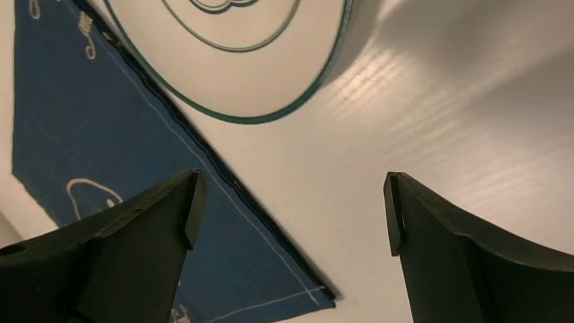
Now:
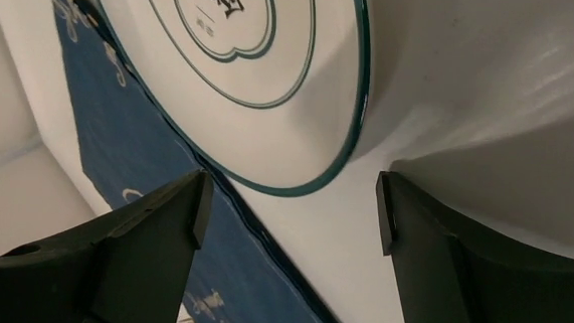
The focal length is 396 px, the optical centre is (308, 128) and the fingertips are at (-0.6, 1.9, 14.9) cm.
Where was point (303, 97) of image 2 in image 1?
[287, 37]
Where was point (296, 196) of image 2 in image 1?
[269, 121]
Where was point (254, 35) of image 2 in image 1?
out of view
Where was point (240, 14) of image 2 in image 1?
out of view
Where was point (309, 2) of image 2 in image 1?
out of view
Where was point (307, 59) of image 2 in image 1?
[295, 2]
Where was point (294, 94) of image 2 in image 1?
[278, 35]
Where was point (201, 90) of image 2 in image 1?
[189, 42]
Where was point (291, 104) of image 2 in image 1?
[274, 44]
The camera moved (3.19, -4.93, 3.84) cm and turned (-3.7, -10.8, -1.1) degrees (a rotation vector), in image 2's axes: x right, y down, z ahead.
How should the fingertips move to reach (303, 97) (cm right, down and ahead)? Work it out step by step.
Match in image 1: (287, 37)
Lens distortion: small
Without the rotation = (287, 37) rotated by (3.7, 10.8, 1.1) degrees = (364, 9)
Parallax in y = 9 - 97 = -88 px
Pixels from centre = 9 - 128 = -119 px
Depth = (focal length * move down - pixels from centre * move ahead) / parallax = (396 * (-4.93) - (-119) * 3.84) / (-88) = (-1952.28 - (-456.96)) / (-88) = -1495.32 / (-88) = 17.0 cm
Right of the camera = (x - centre x) * depth / focal length = (303 - 308) * 17.0 / 396 = -0.2 cm
Down from the camera = (y - centre y) * depth / focal length = (97 - 128) * 17.0 / 396 = -1.3 cm
Offset = (right, down, depth) - fingertips = (-0.2, -1.3, 17.0) - (-0.6, 1.9, 14.9) = (0.4, -3.2, 2.1) cm
Is that point where the fingertips would close? no
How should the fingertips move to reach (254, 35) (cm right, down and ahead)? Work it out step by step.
Match in image 1: out of view, so can't triangulate
Estimated depth ~ 16.2 cm
Right of the camera = (x - centre x) * depth / focal length = (254 - 308) * 16.2 / 396 = -2.2 cm
Down from the camera = (y - centre y) * depth / focal length = (35 - 128) * 16.2 / 396 = -3.8 cm
Offset = (right, down, depth) - fingertips = (-2.2, -3.8, 16.2) - (-0.6, 1.9, 14.9) = (-1.6, -5.7, 1.3) cm
Is that point where the fingertips would close? no
